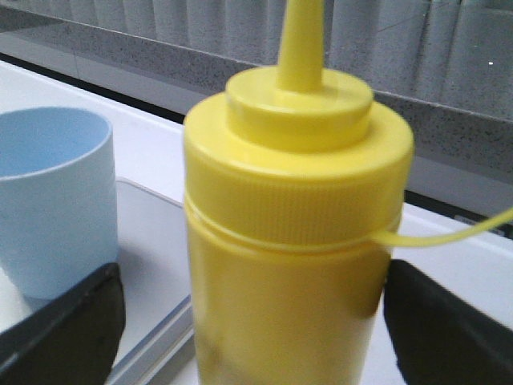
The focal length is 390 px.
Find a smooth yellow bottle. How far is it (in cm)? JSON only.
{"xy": [298, 162], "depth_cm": 8.6}
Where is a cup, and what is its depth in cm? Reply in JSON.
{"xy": [58, 180], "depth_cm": 16.9}
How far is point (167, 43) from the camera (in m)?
0.453
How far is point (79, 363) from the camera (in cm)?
8.9
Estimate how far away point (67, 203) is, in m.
0.177
